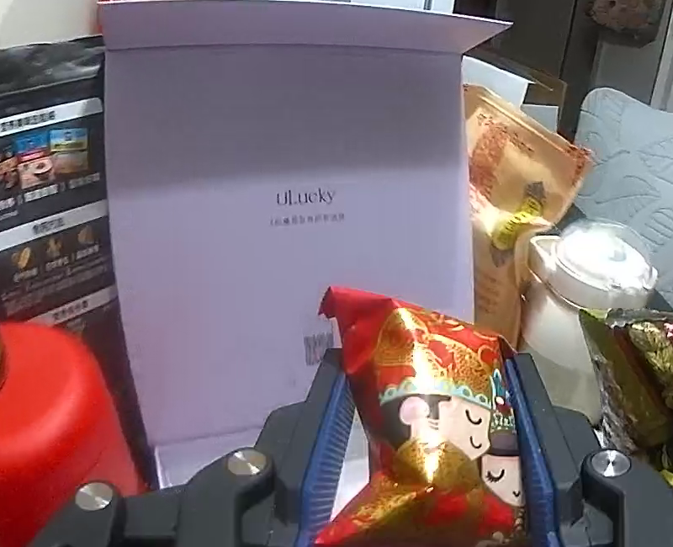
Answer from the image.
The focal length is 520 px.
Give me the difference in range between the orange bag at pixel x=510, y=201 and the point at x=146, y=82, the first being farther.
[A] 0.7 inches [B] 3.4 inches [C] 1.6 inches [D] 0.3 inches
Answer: B
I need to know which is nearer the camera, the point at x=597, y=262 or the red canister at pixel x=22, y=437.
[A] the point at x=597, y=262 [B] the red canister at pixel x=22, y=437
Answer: B
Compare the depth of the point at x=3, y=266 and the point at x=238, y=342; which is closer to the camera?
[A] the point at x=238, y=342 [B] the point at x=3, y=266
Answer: B
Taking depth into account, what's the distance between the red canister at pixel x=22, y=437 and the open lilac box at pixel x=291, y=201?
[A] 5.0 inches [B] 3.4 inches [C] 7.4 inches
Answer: C
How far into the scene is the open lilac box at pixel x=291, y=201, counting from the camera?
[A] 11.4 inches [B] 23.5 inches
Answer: A
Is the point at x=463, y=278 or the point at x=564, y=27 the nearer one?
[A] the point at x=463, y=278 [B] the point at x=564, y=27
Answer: A
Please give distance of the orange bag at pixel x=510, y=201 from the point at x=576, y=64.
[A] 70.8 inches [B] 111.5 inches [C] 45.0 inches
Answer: B
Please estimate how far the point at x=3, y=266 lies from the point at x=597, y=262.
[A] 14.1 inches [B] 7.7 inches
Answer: A
